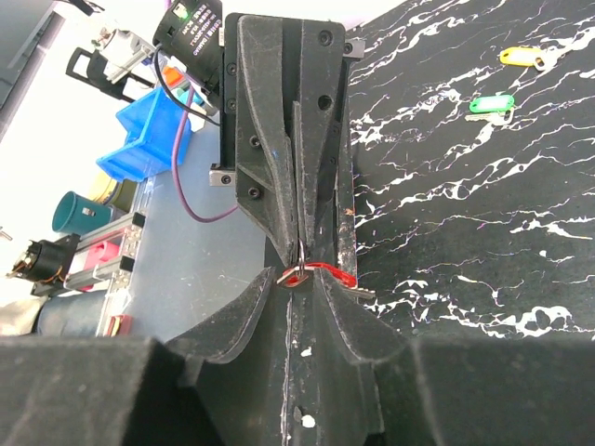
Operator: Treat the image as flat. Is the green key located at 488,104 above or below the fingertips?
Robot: above
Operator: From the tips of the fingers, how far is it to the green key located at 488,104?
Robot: about 40.2 cm
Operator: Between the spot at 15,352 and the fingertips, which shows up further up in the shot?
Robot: the fingertips
